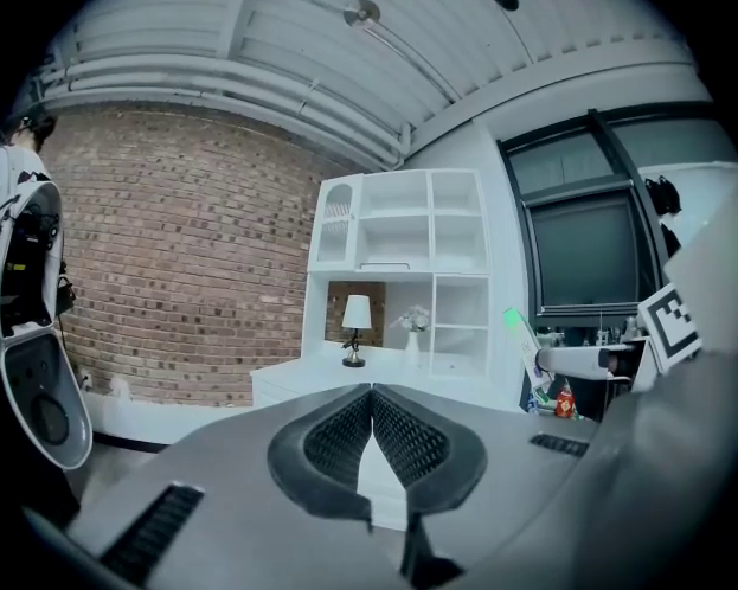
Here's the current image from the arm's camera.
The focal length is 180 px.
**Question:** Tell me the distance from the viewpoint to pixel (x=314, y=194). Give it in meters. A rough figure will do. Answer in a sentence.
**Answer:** It's 1.3 m away.

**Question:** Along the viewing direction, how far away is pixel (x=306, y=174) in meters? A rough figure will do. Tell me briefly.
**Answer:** Depth: 1.3 m.

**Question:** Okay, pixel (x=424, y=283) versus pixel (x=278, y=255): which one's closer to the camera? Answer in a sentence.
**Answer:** Pixel (x=278, y=255) is in front.

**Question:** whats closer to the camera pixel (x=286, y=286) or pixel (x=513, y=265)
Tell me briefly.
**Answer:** pixel (x=513, y=265)

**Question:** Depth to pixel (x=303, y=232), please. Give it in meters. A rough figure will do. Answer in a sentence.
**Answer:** The camera is 1.3 m from pixel (x=303, y=232).

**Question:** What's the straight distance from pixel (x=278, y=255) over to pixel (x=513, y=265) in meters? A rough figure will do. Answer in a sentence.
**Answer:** I get 1.5 m.

